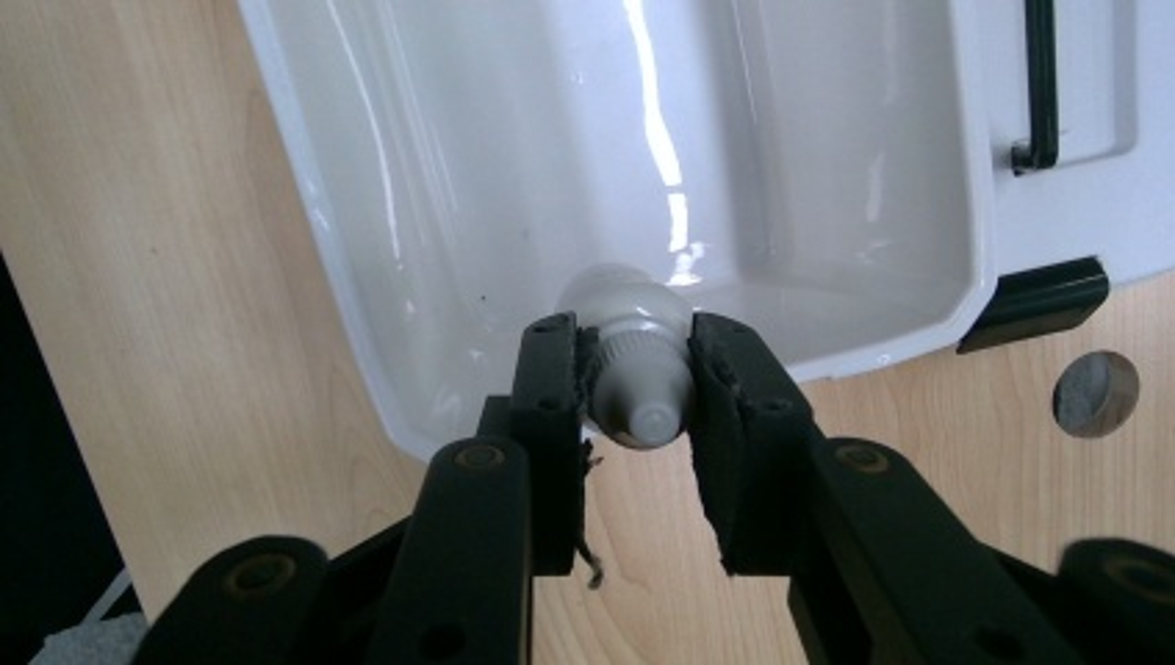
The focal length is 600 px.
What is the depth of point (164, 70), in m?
0.257
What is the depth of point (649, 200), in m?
0.283
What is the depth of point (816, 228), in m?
0.259
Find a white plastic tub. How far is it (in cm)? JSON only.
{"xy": [832, 137], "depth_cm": 23.5}
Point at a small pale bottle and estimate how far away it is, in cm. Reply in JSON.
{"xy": [638, 403], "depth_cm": 9.1}
